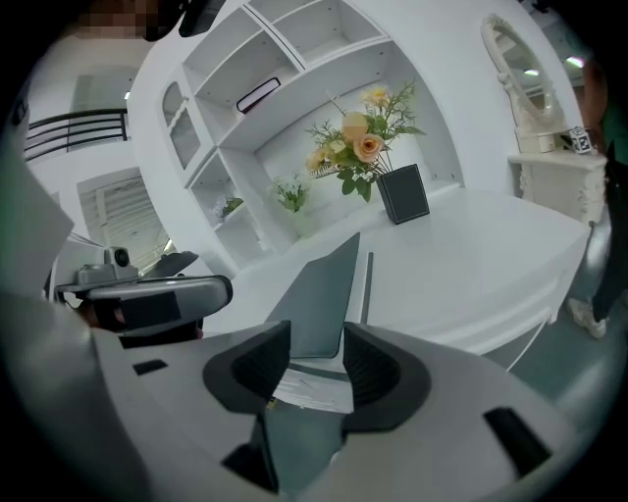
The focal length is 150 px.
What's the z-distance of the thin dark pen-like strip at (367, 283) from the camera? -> About 20 cm.
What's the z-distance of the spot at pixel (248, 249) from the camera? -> About 79 cm.
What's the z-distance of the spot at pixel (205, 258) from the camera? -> About 114 cm.
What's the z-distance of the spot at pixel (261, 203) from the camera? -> About 59 cm.
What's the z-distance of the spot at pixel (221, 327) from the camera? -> About 31 cm.
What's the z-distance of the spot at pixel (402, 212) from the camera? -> About 31 cm.
